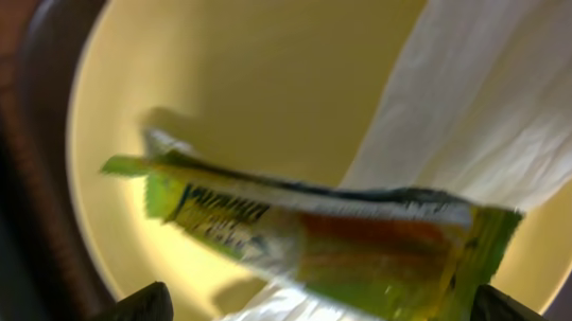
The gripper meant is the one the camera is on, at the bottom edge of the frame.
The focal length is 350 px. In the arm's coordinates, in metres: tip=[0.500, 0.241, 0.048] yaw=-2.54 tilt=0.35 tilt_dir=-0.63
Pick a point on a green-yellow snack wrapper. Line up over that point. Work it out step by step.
Green-yellow snack wrapper: at (392, 250)
Where the gripper would land: (322, 294)
Offset right in the picture ≈ 0.020 m
Offset up in the picture ≈ 0.014 m
Picture right, in the arm's axes = (cos(yaw), sin(yaw)) = (cos(-2.54), sin(-2.54)) = (-0.824, -0.566)
Picture up, in the arm's axes = (-sin(yaw), cos(yaw)) = (0.566, -0.824)
Move = offset right · picture right + offset up · picture up = 0.020 · (-0.824, -0.566) + 0.014 · (0.566, -0.824) = (-0.009, -0.023) m
Target = tip + move = (0.500, 0.241) + (-0.009, -0.023) = (0.491, 0.218) m
Length of the move = √((-0.009)² + (-0.023)²) = 0.025 m
Lined up already (within 0.02 m)? 0.025 ≥ 0.02, so no
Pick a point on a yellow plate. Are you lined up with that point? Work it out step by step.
Yellow plate: at (253, 74)
Where the gripper would land: (322, 294)
Offset right in the picture ≈ -0.033 m
Offset up in the picture ≈ 0.076 m
Picture right, in the arm's axes = (cos(yaw), sin(yaw)) = (cos(-2.54), sin(-2.54)) = (-0.824, -0.566)
Picture up, in the arm's axes = (-sin(yaw), cos(yaw)) = (0.566, -0.824)
Move = offset right · picture right + offset up · picture up = -0.033 · (-0.824, -0.566) + 0.076 · (0.566, -0.824) = (0.070, -0.044) m
Target = tip + move = (0.500, 0.241) + (0.070, -0.044) = (0.570, 0.197) m
Length of the move = √(0.070² + (-0.044)²) = 0.083 m
Lined up (within 0.02 m)? 0.083 ≥ 0.02, so no
